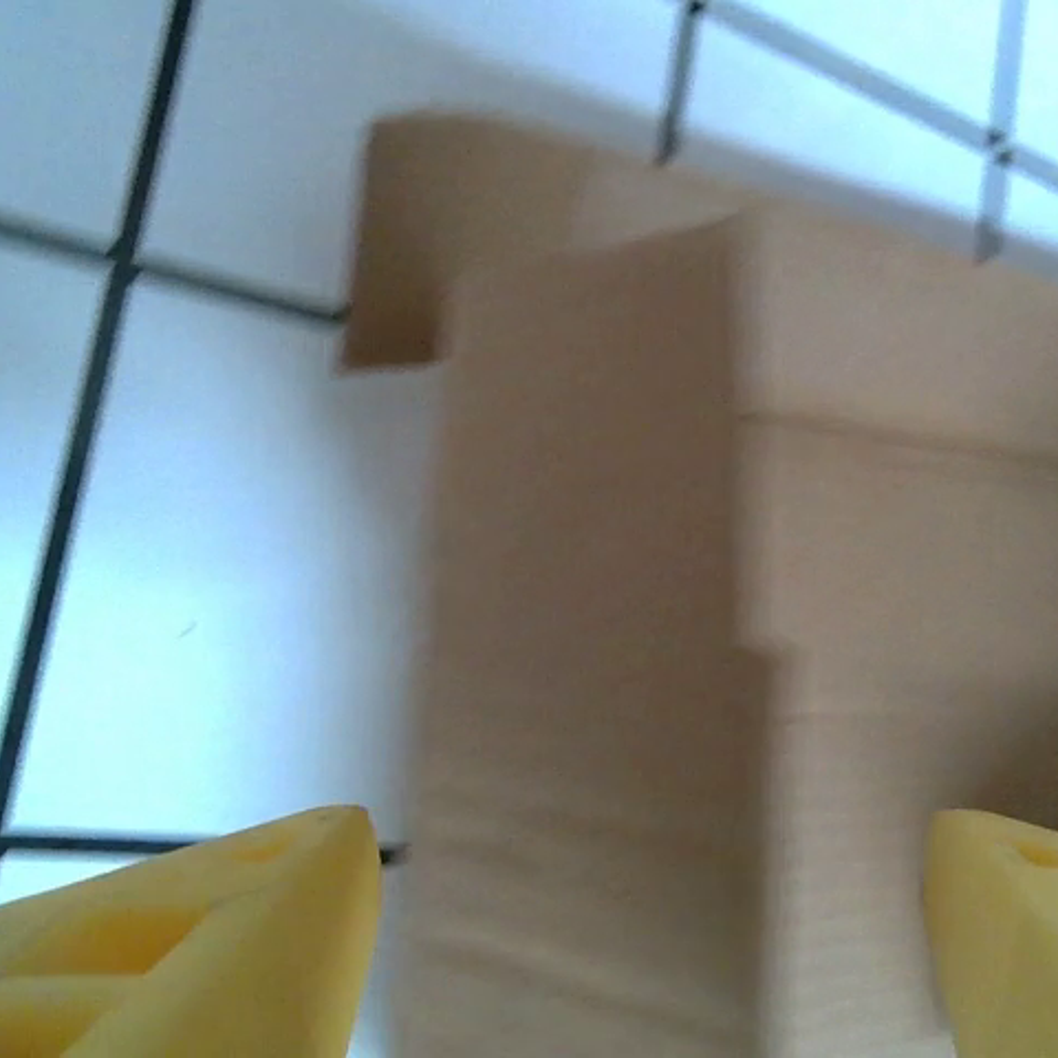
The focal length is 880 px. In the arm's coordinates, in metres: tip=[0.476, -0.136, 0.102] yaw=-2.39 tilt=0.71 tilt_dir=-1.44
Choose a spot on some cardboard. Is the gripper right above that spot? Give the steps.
Cardboard: at (845, 530)
Spot straight below the gripper: (444, 745)
Error right in the picture ≈ 0.097 m
Error up in the picture ≈ 0.047 m
Picture right, in the arm's axes = (cos(yaw), sin(yaw)) = (cos(-2.39), sin(-2.39)) = (-0.731, -0.683)
Picture up, in the arm's axes = (-sin(yaw), cos(yaw)) = (0.683, -0.731)
Move = error right · picture right + error up · picture up = 0.097 · (-0.731, -0.683) + 0.047 · (0.683, -0.731) = (-0.039, -0.101) m
New position = tip + move = (0.476, -0.136) + (-0.039, -0.101) = (0.437, -0.237) m
Distance to move = √((-0.039)² + (-0.101)²) = 0.108 m
Lined up (within 0.02 m)? 0.108 ≥ 0.02, so no
